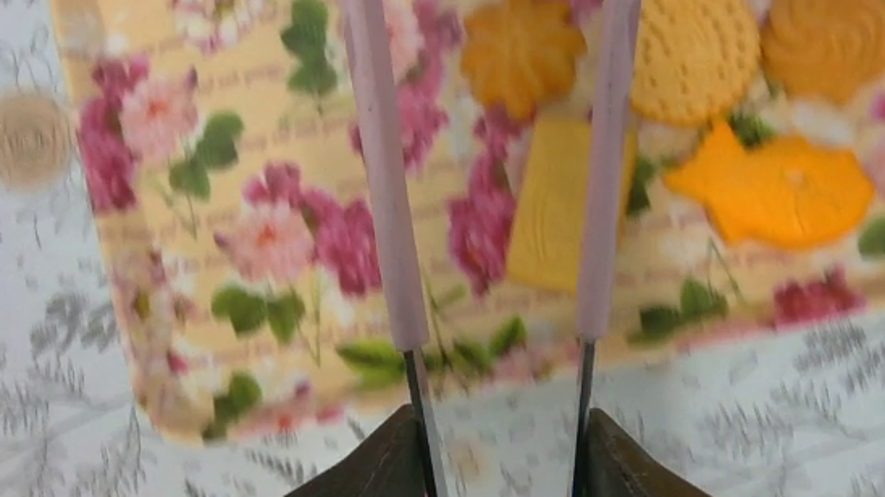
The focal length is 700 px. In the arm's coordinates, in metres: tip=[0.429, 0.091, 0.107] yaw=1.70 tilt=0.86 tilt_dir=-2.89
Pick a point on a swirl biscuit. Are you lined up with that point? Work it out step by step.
Swirl biscuit: at (829, 23)
Where the gripper would land if lowered vertically: (540, 387)
Offset right in the picture ≈ 0.091 m
Offset up in the picture ≈ 0.113 m
Picture right, in the arm's axes = (cos(yaw), sin(yaw)) = (cos(1.70), sin(1.70)) = (-0.129, 0.992)
Picture up, in the arm's axes = (-sin(yaw), cos(yaw)) = (-0.992, -0.129)
Move = offset right * picture right + offset up * picture up = 0.091 * (-0.129, 0.992) + 0.113 * (-0.992, -0.129) = (-0.124, 0.076) m
New position = tip + move = (0.429, 0.091) + (-0.124, 0.076) = (0.305, 0.167) m
Distance to move = sqrt((-0.124)^2 + 0.076^2) = 0.145 m
Lined up (within 0.02 m)? 0.145 >= 0.02, so no
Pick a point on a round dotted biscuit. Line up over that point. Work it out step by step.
Round dotted biscuit: at (696, 63)
Where the gripper would land if lowered vertically: (540, 387)
Offset right in the picture ≈ 0.052 m
Offset up in the picture ≈ 0.104 m
Picture right, in the arm's axes = (cos(yaw), sin(yaw)) = (cos(1.70), sin(1.70)) = (-0.129, 0.992)
Picture up, in the arm's axes = (-sin(yaw), cos(yaw)) = (-0.992, -0.129)
Move = offset right * picture right + offset up * picture up = 0.052 * (-0.129, 0.992) + 0.104 * (-0.992, -0.129) = (-0.110, 0.038) m
New position = tip + move = (0.429, 0.091) + (-0.110, 0.038) = (0.319, 0.129) m
Distance to move = sqrt((-0.110)^2 + 0.038^2) = 0.116 m
Lined up before the move (within 0.02 m)? 0.116 >= 0.02, so no
